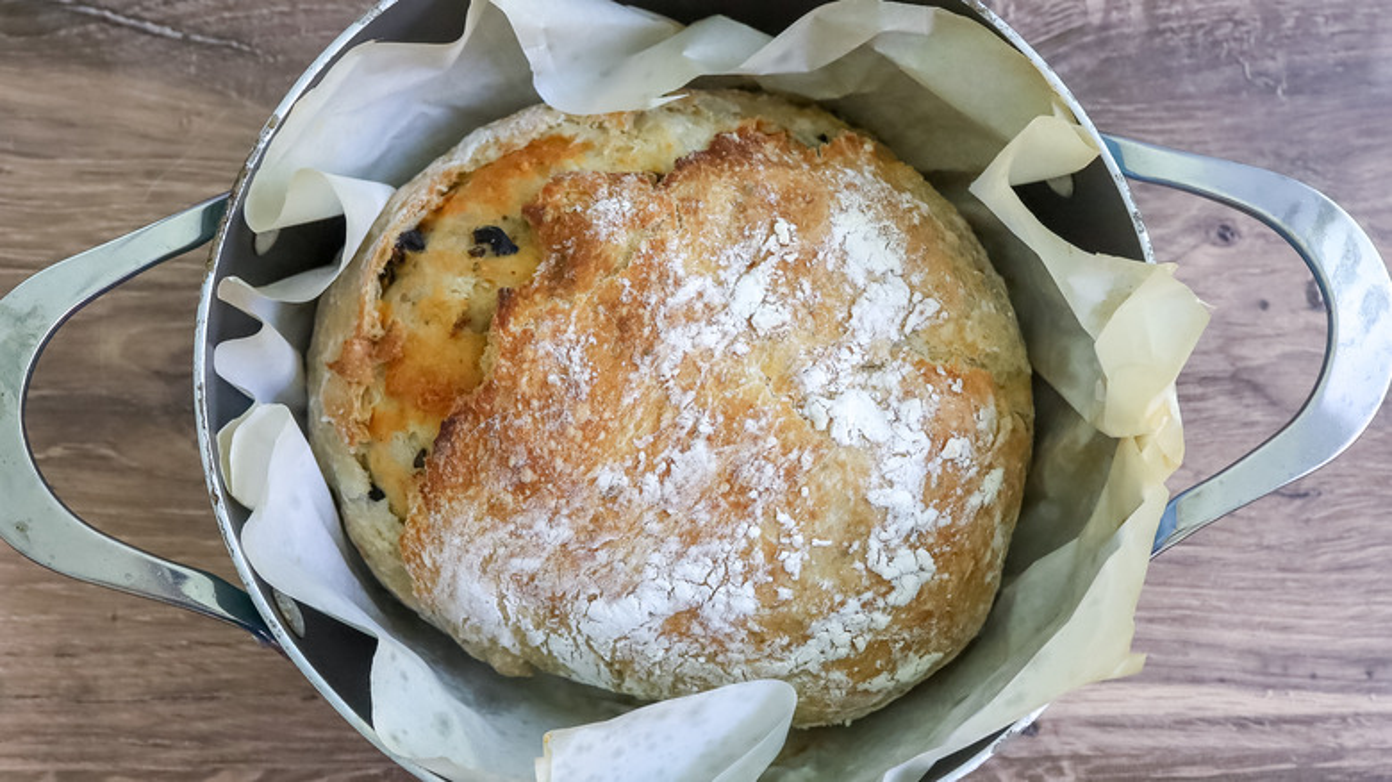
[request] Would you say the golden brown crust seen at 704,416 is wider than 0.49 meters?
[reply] Nope
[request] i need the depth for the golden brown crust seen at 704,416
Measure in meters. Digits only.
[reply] 0.45
